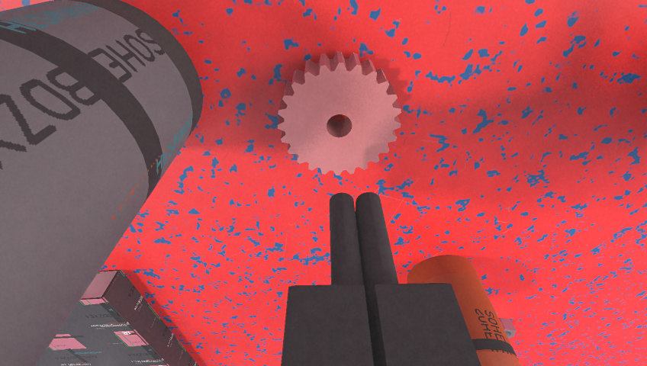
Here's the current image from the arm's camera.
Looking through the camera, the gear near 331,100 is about 12.6 centimetres away.
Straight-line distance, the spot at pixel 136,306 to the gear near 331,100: 22.5 centimetres.
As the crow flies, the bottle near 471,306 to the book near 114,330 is 25.5 centimetres.
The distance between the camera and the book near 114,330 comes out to 23.0 centimetres.
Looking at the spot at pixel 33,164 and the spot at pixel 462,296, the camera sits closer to the spot at pixel 33,164.
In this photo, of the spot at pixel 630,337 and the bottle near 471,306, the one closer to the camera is the bottle near 471,306.
